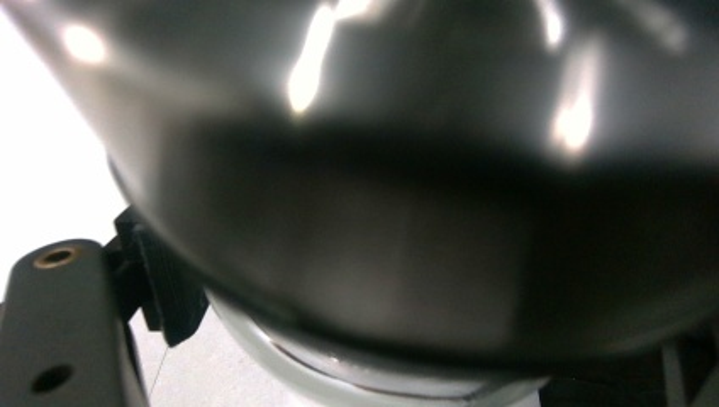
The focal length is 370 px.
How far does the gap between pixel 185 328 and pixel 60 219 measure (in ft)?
0.81

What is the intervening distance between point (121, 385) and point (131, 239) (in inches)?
1.26

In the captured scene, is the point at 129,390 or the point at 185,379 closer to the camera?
the point at 129,390

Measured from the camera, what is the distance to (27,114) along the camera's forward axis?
1.033ft

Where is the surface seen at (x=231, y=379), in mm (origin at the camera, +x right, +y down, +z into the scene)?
(-67, 94, 195)

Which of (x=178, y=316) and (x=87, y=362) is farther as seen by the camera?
(x=178, y=316)

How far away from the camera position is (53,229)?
24.9 cm

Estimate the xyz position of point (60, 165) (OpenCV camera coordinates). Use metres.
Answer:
(-0.232, -0.029, 0.284)

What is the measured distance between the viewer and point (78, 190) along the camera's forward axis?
26.9cm

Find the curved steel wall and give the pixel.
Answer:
(407, 170)

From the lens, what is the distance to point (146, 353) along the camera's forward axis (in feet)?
0.66

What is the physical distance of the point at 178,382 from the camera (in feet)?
0.63

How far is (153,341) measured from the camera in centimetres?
20.6

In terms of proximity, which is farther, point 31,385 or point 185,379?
point 185,379

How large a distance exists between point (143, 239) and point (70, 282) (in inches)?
0.49

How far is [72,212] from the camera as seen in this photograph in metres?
0.26

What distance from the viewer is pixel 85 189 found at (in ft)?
0.88
